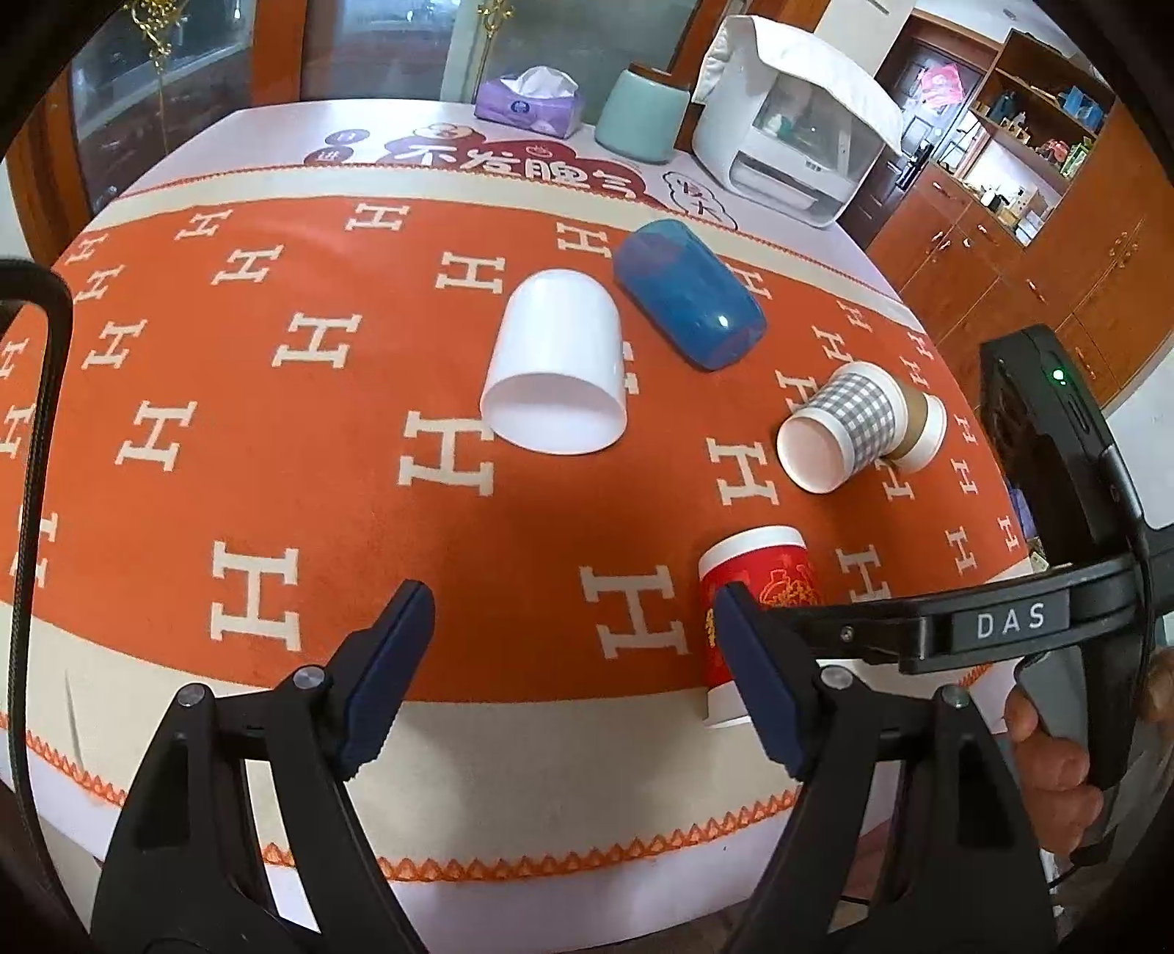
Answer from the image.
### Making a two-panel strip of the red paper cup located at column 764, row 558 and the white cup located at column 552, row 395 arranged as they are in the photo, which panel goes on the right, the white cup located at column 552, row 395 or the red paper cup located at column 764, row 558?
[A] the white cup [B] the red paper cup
B

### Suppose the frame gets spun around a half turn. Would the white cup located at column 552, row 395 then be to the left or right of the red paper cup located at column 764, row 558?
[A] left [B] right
B

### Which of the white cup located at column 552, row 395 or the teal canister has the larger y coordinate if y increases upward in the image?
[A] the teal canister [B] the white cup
A

